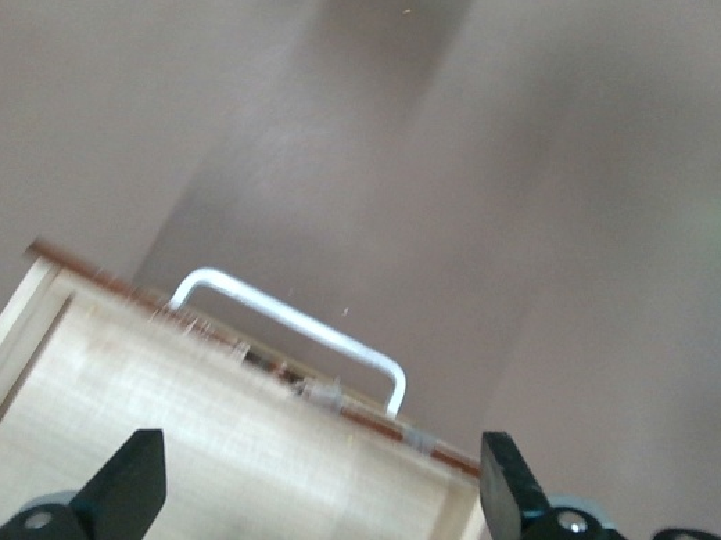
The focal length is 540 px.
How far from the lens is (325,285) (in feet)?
1.68

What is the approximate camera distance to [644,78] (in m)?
0.58

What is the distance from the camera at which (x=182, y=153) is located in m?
0.50

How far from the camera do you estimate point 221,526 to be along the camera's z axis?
0.36 metres

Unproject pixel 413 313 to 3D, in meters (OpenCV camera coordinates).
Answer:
(0.051, 0.042, 0.520)

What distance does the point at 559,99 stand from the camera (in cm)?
56.1

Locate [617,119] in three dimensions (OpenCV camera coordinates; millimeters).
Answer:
(274, -161, 568)

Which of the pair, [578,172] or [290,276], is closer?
[290,276]

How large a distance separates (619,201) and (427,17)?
27.7 cm

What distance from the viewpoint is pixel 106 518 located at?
0.12m

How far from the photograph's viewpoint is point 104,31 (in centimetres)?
50.5

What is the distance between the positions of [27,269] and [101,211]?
8.2 cm

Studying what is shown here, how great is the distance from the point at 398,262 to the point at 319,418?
19.5cm

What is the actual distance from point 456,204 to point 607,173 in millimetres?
169

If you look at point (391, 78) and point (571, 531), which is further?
point (391, 78)

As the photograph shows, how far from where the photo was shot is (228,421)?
0.37m

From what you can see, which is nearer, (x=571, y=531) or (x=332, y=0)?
(x=571, y=531)

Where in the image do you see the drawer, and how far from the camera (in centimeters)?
(186, 461), 36.1 centimeters
